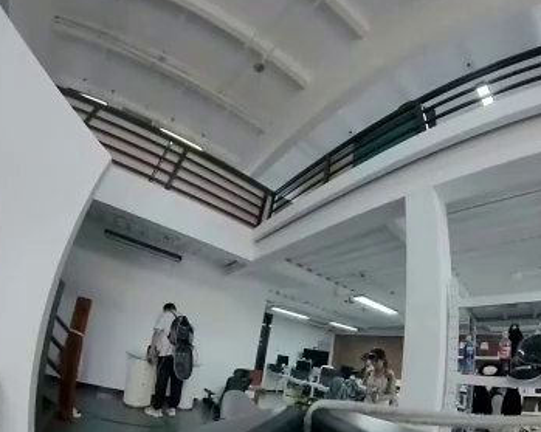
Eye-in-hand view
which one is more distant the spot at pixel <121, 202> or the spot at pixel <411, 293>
The farther one is the spot at pixel <121, 202>.
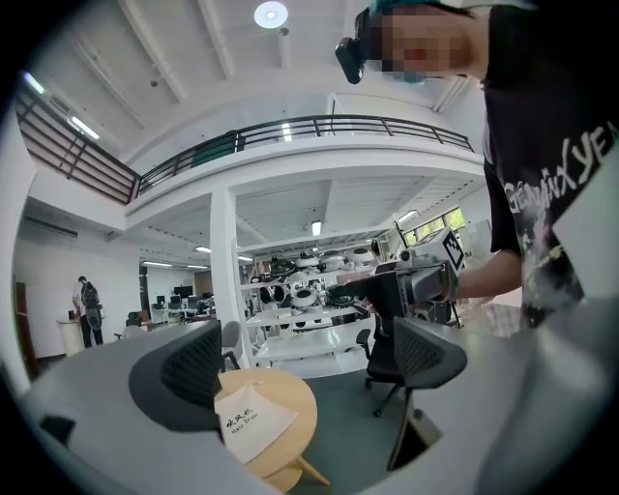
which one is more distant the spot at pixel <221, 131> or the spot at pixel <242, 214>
The farther one is the spot at pixel <221, 131>.
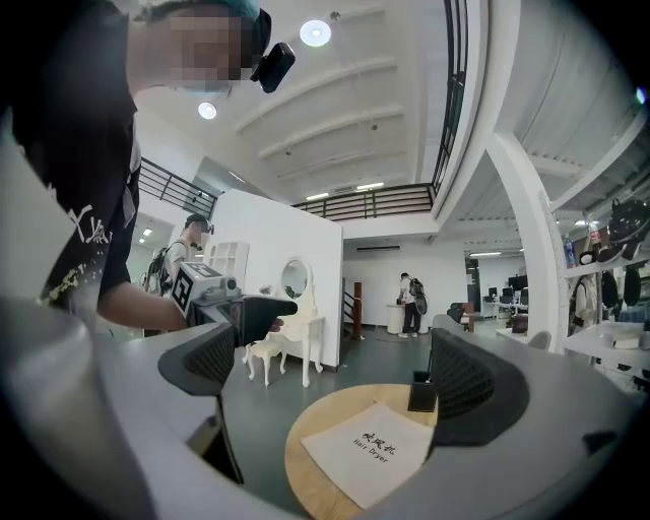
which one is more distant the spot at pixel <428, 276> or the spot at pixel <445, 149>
The farther one is the spot at pixel <428, 276>.
